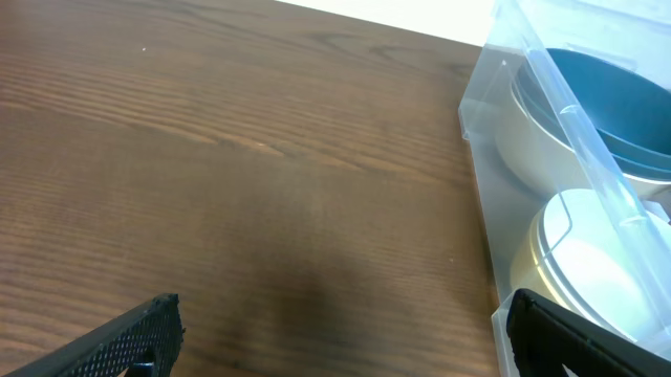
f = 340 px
To point my fingers straight at the container at (613,31), up or down in my image?
Answer: Needs to go up.
is the container at (613,31) left of the jaws
True or false?
Answer: false
what depth is the container at (613,31) at
Answer: 36.0 cm, roughly.
How far do the arm's fingertips sit from the blue bowl at (625,103)?
Answer: 41.6 cm in a straight line.
